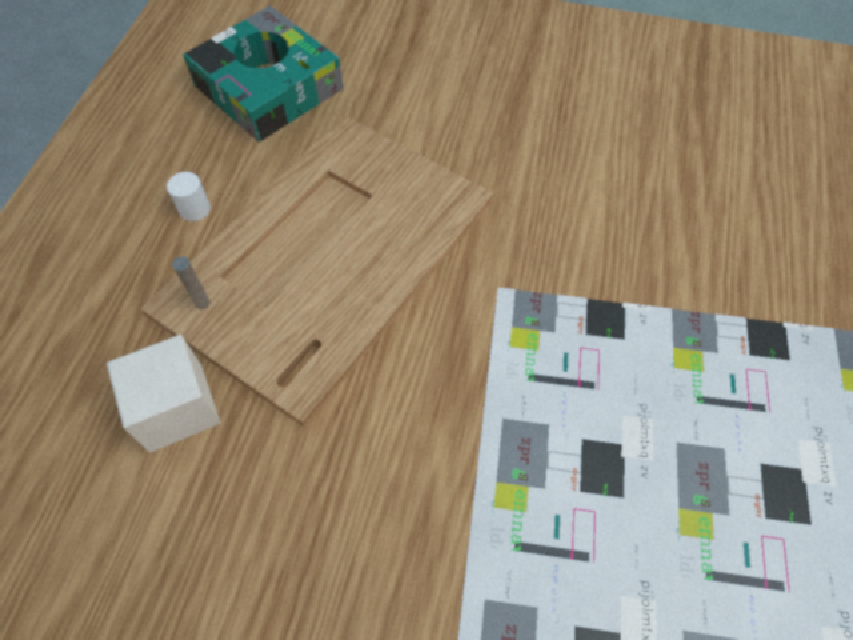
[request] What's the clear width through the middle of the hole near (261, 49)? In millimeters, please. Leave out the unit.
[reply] 38
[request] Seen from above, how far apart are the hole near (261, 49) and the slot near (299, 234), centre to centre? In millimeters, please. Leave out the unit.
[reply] 149
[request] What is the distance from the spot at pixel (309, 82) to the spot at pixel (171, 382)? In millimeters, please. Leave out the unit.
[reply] 237
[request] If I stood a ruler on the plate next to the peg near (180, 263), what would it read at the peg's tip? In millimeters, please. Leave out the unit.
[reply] 40
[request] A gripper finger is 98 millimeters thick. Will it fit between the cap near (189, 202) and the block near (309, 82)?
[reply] No
